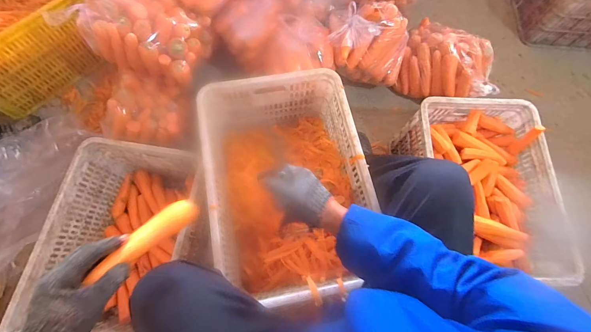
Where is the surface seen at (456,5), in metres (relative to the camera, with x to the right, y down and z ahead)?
(0.940, -0.940, 1.639)

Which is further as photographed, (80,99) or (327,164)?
(80,99)

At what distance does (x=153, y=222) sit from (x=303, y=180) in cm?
24.7

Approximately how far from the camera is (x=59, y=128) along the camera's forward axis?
91.1 centimetres

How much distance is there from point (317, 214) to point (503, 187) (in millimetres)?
700

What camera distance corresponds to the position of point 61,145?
2.790 ft

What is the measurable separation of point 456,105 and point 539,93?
733 mm

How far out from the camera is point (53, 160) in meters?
0.905

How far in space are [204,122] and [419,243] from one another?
2.090 feet

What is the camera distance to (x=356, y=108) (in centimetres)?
116.8

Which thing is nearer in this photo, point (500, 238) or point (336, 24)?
point (500, 238)

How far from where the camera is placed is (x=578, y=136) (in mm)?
1186

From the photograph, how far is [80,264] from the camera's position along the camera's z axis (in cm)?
35.7

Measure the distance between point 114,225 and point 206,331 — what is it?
24.35 inches

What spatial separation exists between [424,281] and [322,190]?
199 millimetres

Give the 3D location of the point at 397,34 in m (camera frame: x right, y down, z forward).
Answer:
(0.335, -0.433, 0.918)

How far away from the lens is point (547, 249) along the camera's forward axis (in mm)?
777

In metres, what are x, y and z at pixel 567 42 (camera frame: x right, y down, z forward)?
(1.232, -0.562, 1.275)

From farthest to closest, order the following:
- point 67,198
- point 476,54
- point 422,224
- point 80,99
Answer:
point 80,99 > point 476,54 > point 67,198 > point 422,224

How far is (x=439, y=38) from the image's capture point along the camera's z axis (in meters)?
1.019

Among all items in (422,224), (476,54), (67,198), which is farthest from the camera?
(476,54)

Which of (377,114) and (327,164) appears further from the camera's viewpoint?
(377,114)

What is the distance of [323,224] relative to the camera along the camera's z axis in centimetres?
46.4
